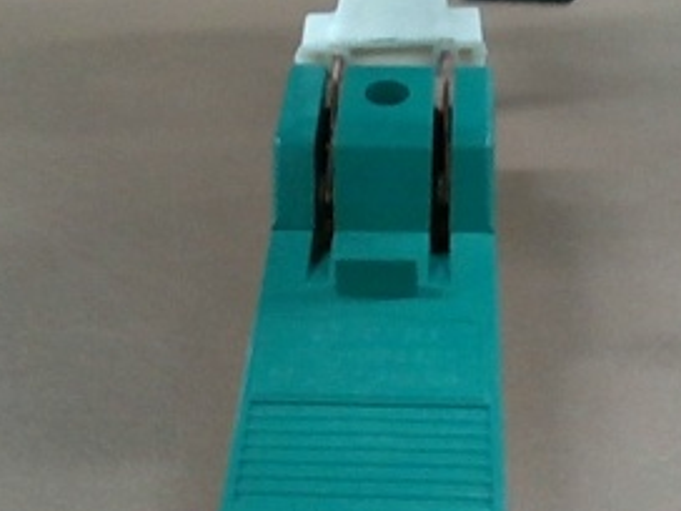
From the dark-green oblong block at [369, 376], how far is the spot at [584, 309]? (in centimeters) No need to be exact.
7cm
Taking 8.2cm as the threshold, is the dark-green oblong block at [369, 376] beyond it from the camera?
yes
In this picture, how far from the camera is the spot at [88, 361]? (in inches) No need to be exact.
8in
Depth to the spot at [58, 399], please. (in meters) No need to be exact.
0.20m
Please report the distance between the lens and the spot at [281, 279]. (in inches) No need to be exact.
7in
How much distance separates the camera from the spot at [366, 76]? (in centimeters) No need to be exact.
20cm
